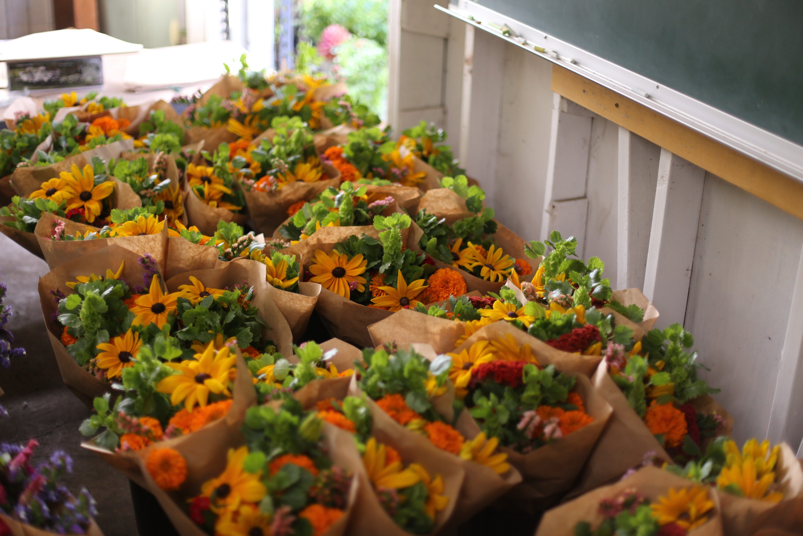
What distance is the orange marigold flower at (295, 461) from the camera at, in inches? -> About 39.4 in.
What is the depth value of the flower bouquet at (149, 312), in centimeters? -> About 131.4 cm.
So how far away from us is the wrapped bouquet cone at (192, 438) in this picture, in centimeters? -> About 103.4 cm.
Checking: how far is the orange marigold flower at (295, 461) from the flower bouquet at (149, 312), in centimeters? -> About 41.4 cm.
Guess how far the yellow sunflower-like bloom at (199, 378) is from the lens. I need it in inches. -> About 44.1 in.
